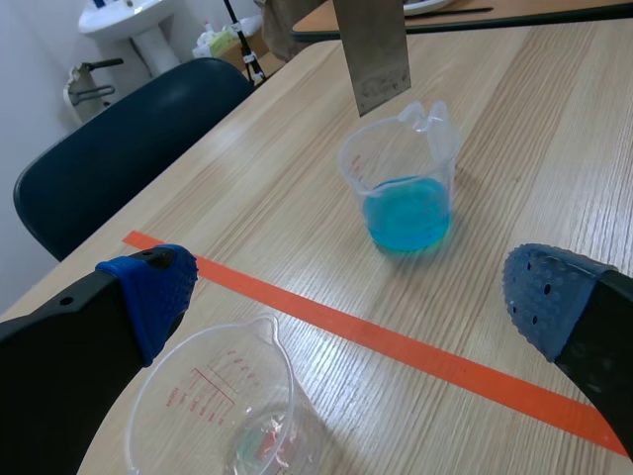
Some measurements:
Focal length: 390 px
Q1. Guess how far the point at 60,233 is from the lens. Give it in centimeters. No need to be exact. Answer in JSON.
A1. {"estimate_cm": 54}

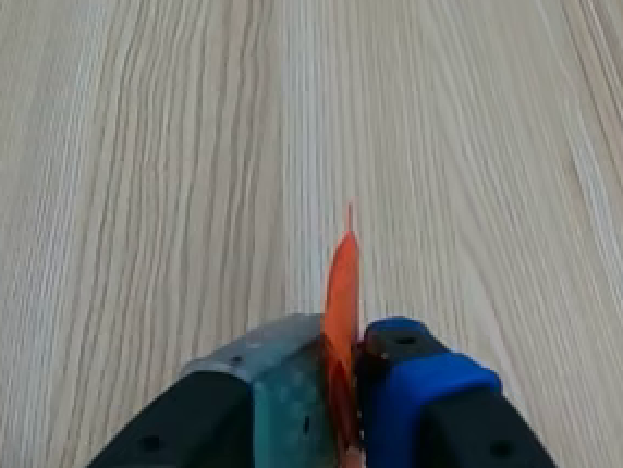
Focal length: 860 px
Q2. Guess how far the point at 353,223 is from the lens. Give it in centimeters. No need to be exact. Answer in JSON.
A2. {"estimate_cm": 37}

